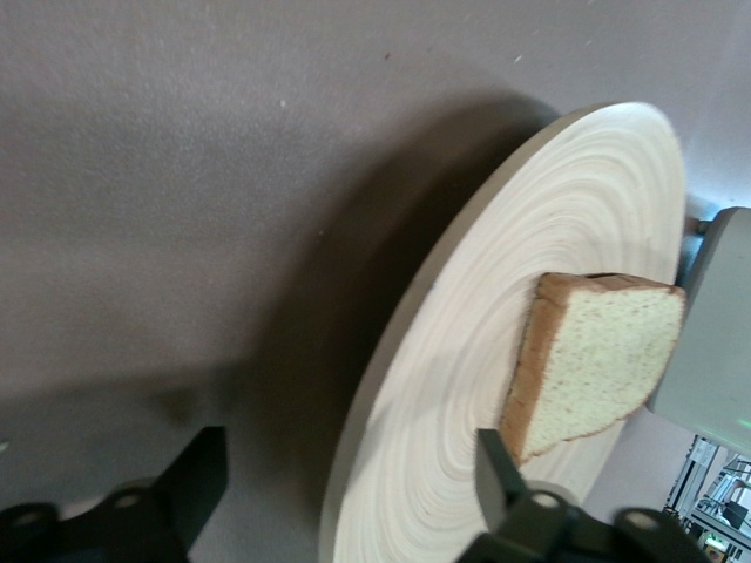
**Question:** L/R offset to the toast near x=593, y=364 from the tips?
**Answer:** right by 14cm

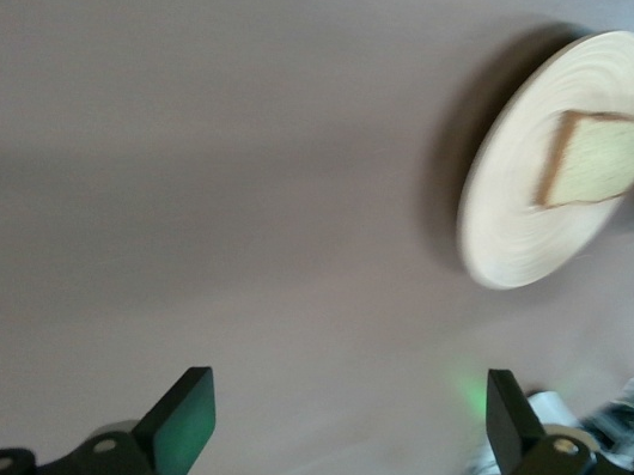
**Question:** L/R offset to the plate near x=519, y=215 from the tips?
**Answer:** right by 17cm

